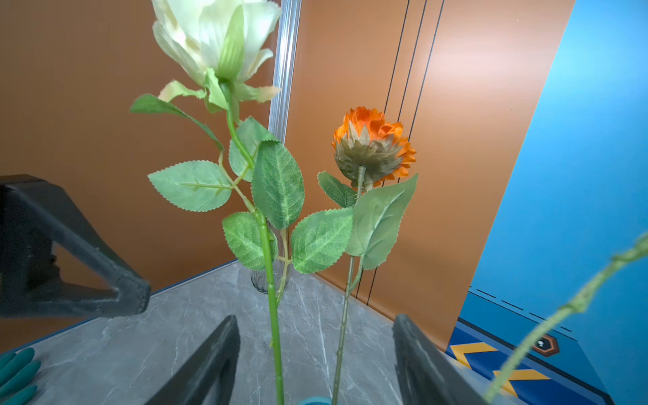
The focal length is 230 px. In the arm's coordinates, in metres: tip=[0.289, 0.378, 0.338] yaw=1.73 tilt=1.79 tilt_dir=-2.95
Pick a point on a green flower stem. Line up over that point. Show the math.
Green flower stem: pixel (361, 169)
Going straight down, the gripper lands: below the picture
Gap right in the picture ≈ 0.044 m
Gap up in the picture ≈ 0.160 m
Picture right, in the arm's axes = (cos(yaw), sin(yaw)) = (cos(1.73), sin(1.73)) = (-0.159, 0.987)
Picture up, in the arm's axes = (-sin(yaw), cos(yaw)) = (-0.987, -0.159)
Move = gap right × picture right + gap up × picture up = 0.044 × (-0.159, 0.987) + 0.160 × (-0.987, -0.159) = (-0.165, 0.018) m
Target = tip + move = (0.289, 0.378) + (-0.165, 0.018) = (0.124, 0.396) m
Length of the move = √((-0.165)² + 0.018²) = 0.166 m
Already lined up (within 0.02 m)? 0.166 ≥ 0.02, so no
